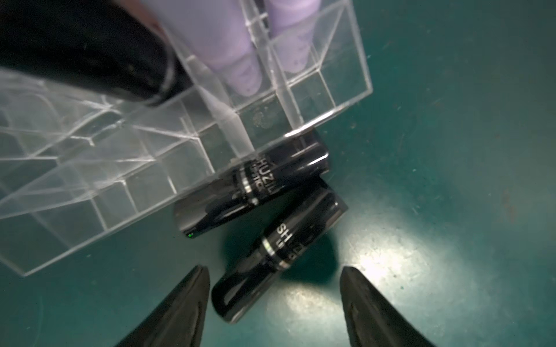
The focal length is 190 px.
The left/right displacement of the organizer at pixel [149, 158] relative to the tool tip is 6.7 centimeters to the left.
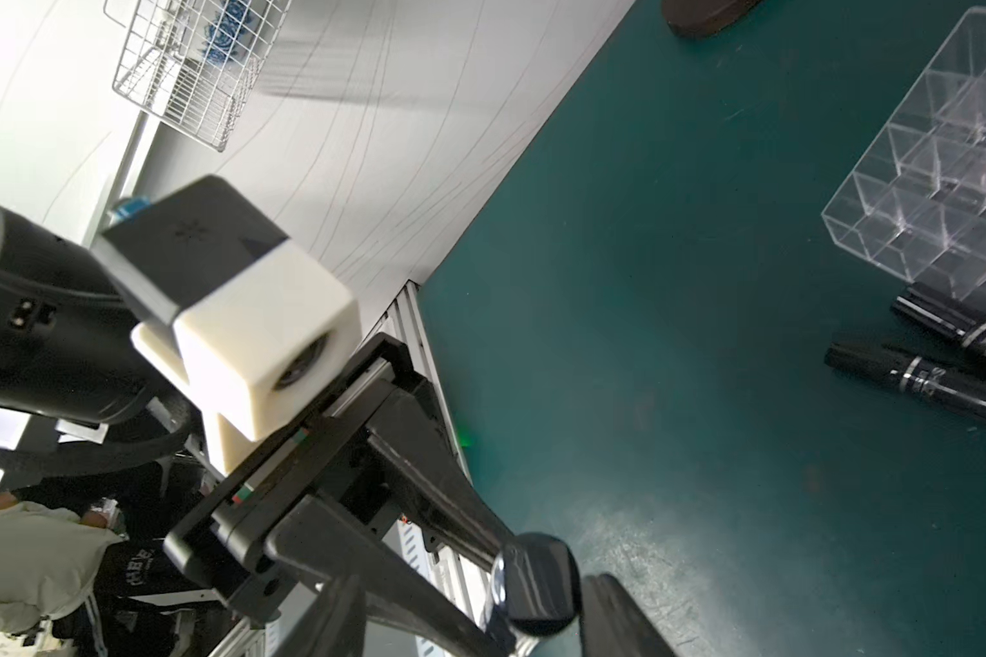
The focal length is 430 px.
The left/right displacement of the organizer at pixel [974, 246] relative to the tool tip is 29.2 centimeters to the right.
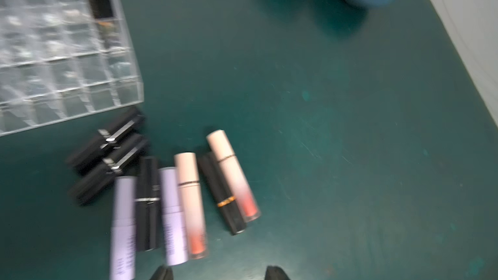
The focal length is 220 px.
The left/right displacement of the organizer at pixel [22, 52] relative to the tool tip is 18.4 centimeters to the left.
